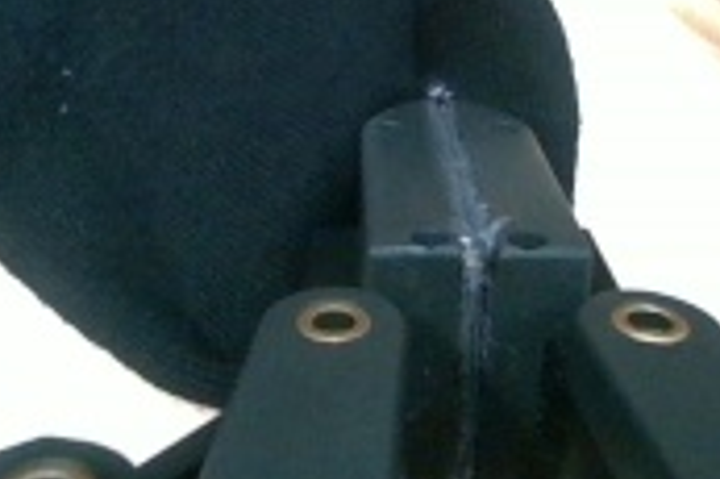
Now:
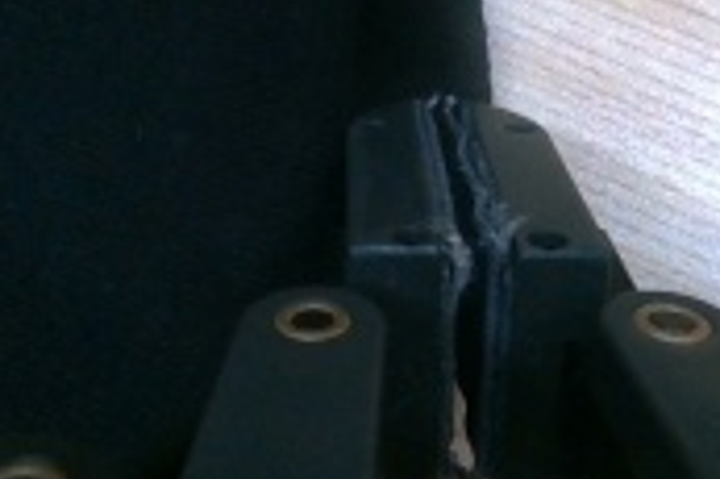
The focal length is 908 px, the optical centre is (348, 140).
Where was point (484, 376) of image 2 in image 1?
on the gripper
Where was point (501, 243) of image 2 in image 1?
on the gripper
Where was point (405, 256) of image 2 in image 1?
on the gripper
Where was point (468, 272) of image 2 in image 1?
on the gripper
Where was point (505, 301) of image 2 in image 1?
on the gripper
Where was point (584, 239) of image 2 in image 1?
on the gripper
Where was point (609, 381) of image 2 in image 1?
on the gripper
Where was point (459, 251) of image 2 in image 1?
on the gripper
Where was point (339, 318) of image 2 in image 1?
on the gripper
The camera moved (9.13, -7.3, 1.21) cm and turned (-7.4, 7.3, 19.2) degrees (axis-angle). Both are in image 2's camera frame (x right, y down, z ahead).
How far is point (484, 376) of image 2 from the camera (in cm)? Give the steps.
In image 1: it moves with the camera, so can't triangulate
Depth by eye: about 7.8 cm
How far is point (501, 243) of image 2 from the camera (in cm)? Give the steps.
In image 1: it moves with the camera, so can't triangulate
Depth by eye: about 7.6 cm
